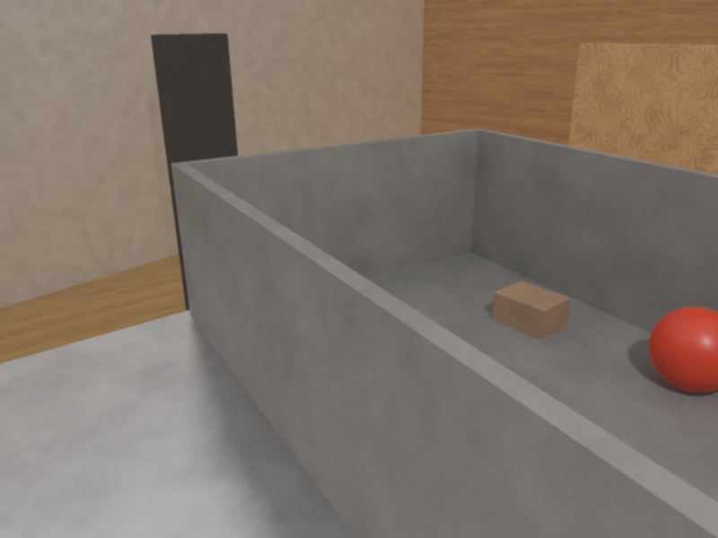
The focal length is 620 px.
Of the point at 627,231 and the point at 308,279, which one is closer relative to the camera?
the point at 308,279

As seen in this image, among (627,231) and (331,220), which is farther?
(331,220)

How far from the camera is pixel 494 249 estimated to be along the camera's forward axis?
31.75 inches

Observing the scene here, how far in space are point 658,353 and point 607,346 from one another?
0.278 feet

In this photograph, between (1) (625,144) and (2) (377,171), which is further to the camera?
(1) (625,144)

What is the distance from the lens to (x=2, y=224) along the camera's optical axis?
8.035 feet

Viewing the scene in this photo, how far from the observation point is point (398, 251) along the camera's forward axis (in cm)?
78.6

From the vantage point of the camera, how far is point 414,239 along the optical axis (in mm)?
793

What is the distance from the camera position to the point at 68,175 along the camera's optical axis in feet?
8.525

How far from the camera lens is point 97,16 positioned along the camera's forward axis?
2.534 m

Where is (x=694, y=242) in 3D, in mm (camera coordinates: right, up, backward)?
(307, 24, -564)

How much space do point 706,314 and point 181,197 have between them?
483 mm

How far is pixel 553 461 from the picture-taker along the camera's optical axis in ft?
0.695

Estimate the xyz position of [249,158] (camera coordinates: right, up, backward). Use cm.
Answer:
(-11.5, 11.6, -64.7)

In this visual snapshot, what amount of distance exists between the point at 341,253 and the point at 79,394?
1.079ft

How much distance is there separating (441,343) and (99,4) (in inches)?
108.49

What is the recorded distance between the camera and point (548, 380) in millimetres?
543
